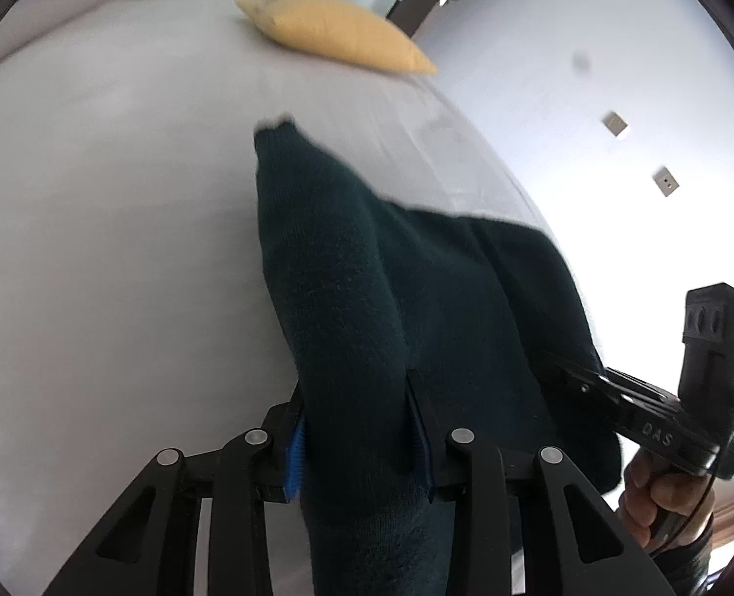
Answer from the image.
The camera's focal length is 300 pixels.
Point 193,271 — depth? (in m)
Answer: Looks like 0.183 m.
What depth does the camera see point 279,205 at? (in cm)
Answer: Close to 13.6 cm.
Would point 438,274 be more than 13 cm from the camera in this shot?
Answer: yep
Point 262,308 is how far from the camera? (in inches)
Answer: Depth: 7.7 in.
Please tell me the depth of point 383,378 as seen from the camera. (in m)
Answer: Roughly 0.103 m.
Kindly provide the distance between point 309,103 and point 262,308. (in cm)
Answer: Just about 34.9 cm.
